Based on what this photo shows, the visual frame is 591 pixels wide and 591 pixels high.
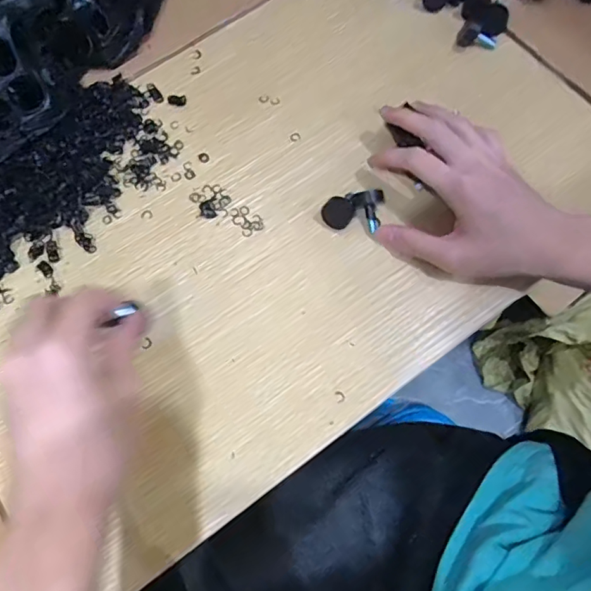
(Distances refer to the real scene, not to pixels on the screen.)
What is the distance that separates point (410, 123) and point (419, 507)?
1.136ft

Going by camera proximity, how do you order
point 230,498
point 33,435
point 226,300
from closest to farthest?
1. point 33,435
2. point 230,498
3. point 226,300

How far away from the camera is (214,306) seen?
374 mm

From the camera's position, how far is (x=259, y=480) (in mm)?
333

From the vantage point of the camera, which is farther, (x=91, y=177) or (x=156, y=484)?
(x=91, y=177)

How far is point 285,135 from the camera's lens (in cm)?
42.5

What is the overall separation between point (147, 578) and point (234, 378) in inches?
5.45

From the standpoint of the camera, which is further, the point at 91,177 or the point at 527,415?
the point at 527,415

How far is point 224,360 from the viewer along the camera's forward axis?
360 millimetres

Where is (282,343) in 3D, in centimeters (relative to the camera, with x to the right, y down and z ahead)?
(-1.0, 3.7, 36.3)

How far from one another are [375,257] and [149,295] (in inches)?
7.23

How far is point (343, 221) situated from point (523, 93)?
247 millimetres

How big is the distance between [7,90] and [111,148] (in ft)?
0.28

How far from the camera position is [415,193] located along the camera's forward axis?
0.40 m

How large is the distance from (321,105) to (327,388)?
252 millimetres

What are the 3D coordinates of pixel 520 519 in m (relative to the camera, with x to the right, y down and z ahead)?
(0.183, 0.182, 0.389)

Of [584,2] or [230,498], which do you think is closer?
[230,498]

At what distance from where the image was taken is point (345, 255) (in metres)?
0.39

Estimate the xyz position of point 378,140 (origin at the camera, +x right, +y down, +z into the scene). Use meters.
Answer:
(0.072, -0.134, 0.416)

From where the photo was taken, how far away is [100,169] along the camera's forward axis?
41.3cm

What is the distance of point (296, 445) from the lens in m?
0.34

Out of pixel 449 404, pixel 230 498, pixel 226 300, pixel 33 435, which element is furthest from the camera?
pixel 449 404

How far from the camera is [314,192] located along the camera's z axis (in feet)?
1.33
